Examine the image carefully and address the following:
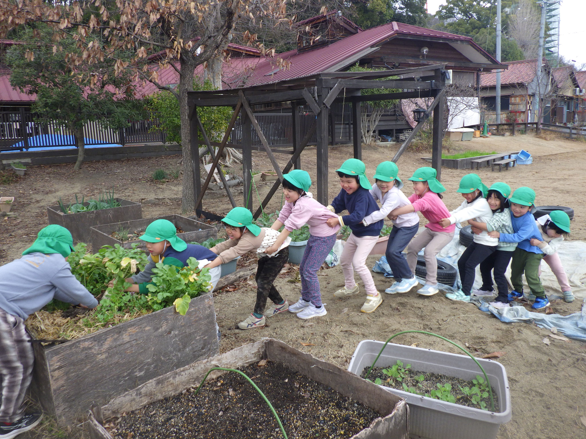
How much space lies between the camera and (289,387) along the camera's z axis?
100 inches

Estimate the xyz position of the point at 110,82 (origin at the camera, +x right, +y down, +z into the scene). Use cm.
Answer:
(-510, -383, 1208)

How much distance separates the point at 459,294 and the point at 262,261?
210 cm

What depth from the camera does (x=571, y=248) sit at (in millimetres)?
5617

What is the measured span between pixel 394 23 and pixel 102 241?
671 inches

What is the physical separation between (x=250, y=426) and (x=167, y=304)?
1126mm

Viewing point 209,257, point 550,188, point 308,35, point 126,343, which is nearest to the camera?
point 126,343

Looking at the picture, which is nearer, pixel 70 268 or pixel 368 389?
pixel 368 389

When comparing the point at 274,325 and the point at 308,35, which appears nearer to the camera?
the point at 274,325

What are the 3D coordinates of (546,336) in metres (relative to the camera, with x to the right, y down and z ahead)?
(2.15, 0.99, 3.66)

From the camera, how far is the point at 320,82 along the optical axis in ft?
18.3

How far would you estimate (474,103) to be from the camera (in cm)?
2252

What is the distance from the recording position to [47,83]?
455 inches

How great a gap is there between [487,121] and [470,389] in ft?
93.1

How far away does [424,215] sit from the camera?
4422 millimetres

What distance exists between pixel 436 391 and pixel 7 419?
8.31 feet

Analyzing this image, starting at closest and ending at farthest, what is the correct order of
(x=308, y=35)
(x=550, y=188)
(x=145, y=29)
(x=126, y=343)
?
(x=126, y=343), (x=145, y=29), (x=550, y=188), (x=308, y=35)

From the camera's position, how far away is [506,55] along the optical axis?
4222 centimetres

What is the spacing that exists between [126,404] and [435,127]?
6.11 m

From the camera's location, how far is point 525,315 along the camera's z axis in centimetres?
393

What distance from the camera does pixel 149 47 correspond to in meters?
9.70

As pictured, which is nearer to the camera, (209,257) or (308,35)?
(209,257)

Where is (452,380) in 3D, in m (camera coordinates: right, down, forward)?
(0.99, 1.00, 2.69)
